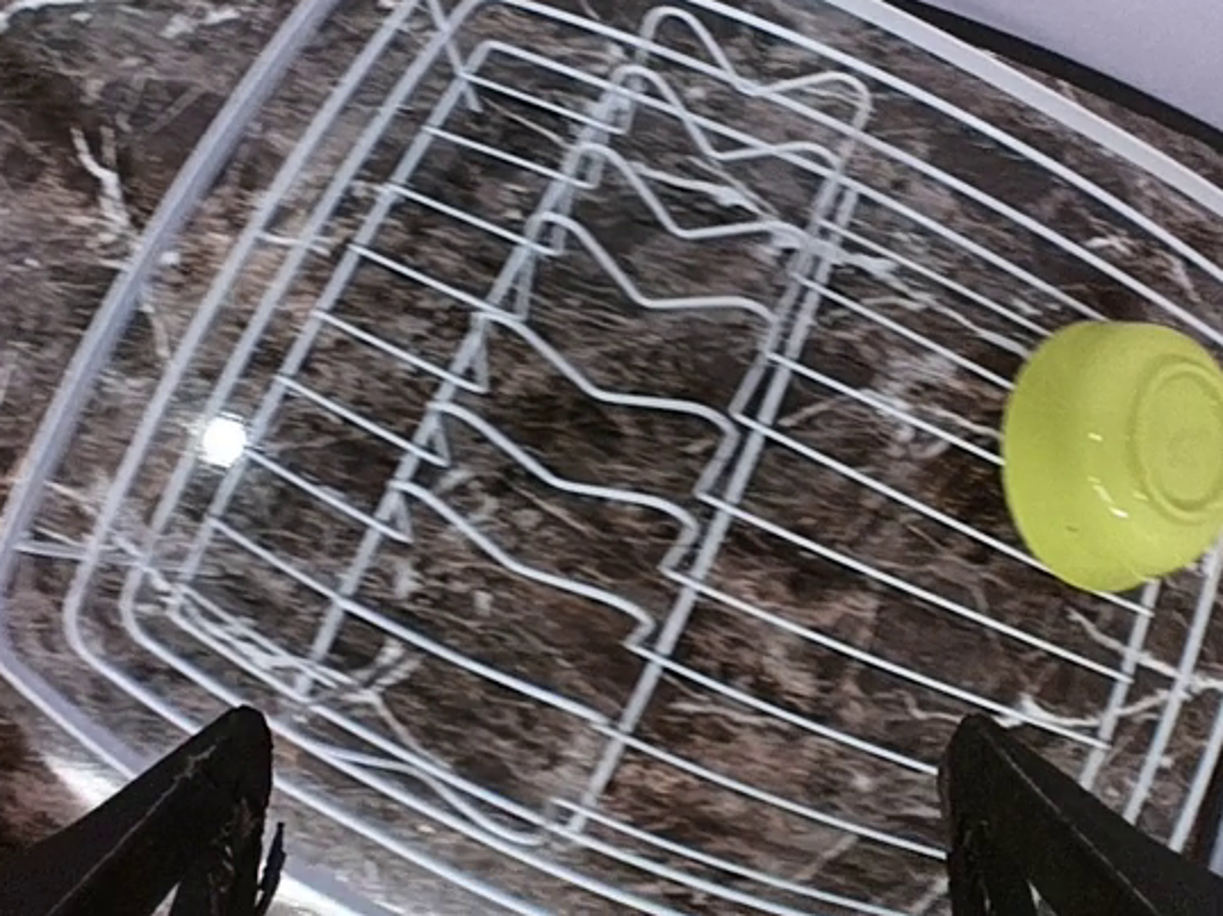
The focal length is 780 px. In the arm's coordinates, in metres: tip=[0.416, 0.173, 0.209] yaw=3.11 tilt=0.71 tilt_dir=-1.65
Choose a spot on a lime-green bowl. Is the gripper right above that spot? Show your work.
Lime-green bowl: at (1119, 429)
Where the gripper would land: (589, 647)
Gap right in the image ≈ 0.183 m
Gap up in the image ≈ 0.067 m
Image right, in the arm's axes = (cos(yaw), sin(yaw)) = (cos(3.11), sin(3.11)) = (-1.000, 0.032)
Image up, in the arm's axes = (-sin(yaw), cos(yaw)) = (-0.032, -1.000)
Move = gap right × image right + gap up × image up = 0.183 × (-1.000, 0.032) + 0.067 × (-0.032, -1.000) = (-0.185, -0.061) m
Goal = tip + move = (0.416, 0.173) + (-0.185, -0.061) = (0.231, 0.112) m
Length of the move = √((-0.185)² + (-0.061)²) = 0.195 m
Lined up (within 0.02 m)? 0.195 ≥ 0.02, so no
